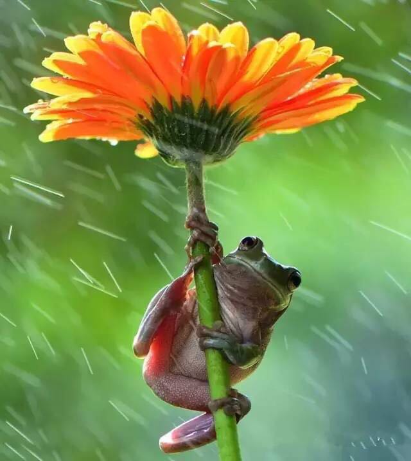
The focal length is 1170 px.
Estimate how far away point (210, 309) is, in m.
0.309
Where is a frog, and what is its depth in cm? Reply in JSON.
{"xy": [231, 334], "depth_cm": 31.4}
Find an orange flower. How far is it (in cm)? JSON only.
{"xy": [187, 87], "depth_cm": 32.2}
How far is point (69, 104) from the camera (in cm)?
32.6
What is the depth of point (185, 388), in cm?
33.0
